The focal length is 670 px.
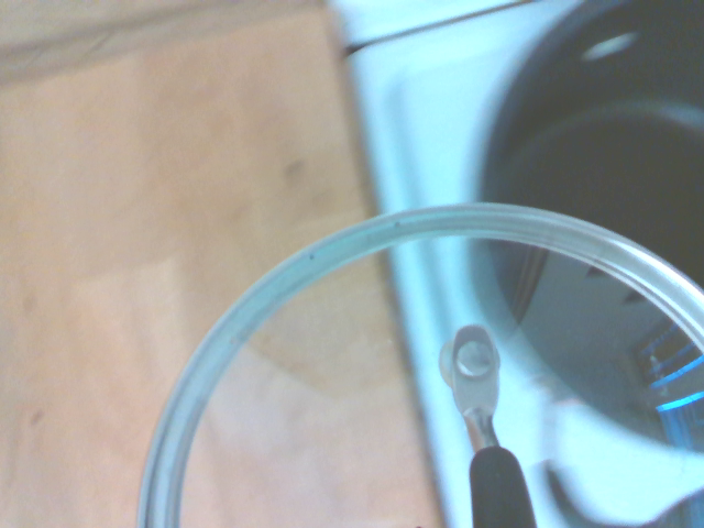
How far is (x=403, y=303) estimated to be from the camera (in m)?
0.330

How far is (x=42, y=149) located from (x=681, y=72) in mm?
321

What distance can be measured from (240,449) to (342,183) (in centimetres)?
14.0

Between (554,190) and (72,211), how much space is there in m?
0.242

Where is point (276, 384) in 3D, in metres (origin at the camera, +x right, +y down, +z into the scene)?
(-0.037, 0.062, 0.326)

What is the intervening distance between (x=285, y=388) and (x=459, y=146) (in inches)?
5.94

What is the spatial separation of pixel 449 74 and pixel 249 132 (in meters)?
0.109

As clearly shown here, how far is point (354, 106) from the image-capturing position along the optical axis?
347 mm

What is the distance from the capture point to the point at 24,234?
1.104ft

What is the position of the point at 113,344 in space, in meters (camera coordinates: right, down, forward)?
(-0.117, 0.043, 0.329)

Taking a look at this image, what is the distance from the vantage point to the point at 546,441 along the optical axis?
32.1cm

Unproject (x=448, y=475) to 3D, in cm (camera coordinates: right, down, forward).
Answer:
(4.5, 10.5, 32.1)

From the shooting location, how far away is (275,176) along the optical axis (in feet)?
1.109

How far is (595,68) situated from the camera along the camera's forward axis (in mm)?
326

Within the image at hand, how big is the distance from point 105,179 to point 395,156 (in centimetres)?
14.8

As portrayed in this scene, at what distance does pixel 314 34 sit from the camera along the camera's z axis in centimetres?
34.5

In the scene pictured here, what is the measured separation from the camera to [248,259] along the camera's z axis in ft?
1.091

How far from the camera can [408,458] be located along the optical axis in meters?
0.323
